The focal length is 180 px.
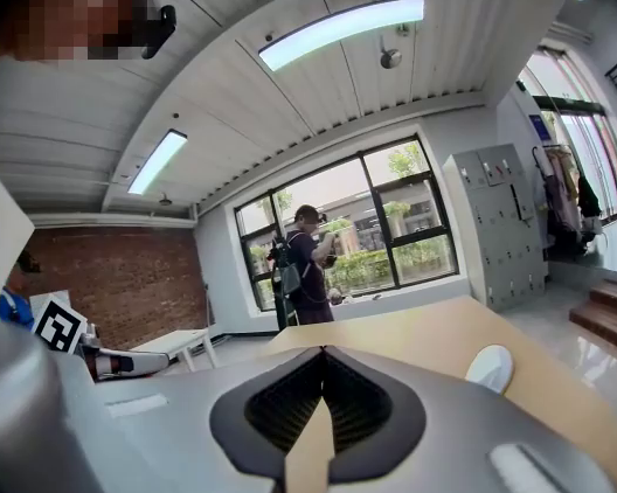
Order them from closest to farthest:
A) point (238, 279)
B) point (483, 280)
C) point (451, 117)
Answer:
point (483, 280) < point (451, 117) < point (238, 279)

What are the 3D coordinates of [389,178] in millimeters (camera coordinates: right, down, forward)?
(1117, -977, 2210)

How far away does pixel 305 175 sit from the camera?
2.687 m

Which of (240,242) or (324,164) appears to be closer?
(324,164)

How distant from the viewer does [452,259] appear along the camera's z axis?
187.2 centimetres

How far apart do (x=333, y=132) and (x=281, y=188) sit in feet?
4.009

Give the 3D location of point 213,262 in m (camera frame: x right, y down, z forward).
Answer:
(-1.818, 0.282, 3.148)

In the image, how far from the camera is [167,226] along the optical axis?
2656 millimetres

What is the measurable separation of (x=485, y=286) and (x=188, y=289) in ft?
14.326

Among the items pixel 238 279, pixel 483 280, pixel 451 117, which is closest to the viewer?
pixel 483 280

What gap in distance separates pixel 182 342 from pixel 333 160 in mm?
2773

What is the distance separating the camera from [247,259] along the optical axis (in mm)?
3102

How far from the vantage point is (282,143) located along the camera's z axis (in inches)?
87.08

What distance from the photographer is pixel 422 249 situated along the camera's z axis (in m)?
2.071

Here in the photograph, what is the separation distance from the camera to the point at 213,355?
4.045 feet

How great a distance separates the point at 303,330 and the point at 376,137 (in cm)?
241.2

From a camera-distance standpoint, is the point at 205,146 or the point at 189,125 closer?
the point at 189,125

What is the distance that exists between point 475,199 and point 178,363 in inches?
175.69

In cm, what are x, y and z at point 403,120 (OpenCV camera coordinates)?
(120.1, -168.4, 183.0)

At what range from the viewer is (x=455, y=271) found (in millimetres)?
1853

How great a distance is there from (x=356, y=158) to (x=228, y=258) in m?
2.668

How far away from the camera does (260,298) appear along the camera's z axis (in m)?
3.053

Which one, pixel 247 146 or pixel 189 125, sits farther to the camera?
pixel 247 146
